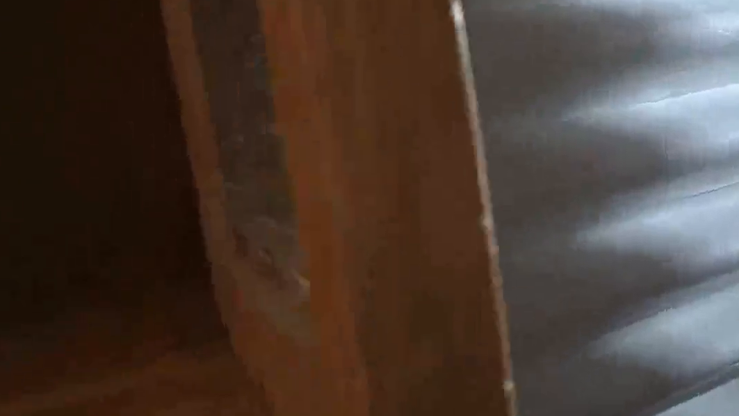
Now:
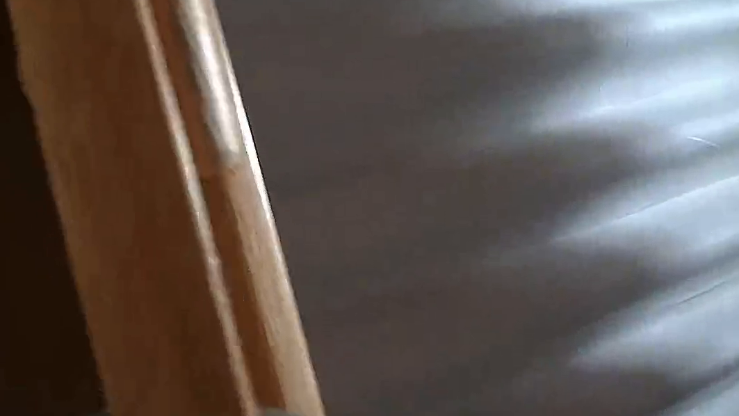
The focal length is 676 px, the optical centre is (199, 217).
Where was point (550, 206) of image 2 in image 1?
[577, 75]
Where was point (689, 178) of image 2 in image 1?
[714, 72]
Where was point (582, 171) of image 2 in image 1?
[613, 46]
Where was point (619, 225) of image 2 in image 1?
[642, 106]
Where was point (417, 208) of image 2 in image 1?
hidden
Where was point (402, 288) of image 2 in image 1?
hidden
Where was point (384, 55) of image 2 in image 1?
out of view
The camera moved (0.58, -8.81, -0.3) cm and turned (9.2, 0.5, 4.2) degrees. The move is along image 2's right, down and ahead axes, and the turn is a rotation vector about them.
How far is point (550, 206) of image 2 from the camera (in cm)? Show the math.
In image 1: (577, 75)
Lens distortion: too large to triangulate
Depth by eye ≈ 127.0 cm
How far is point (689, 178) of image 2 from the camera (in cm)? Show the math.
In image 1: (714, 72)
Lens distortion: too large to triangulate
Depth by eye ≈ 138.7 cm
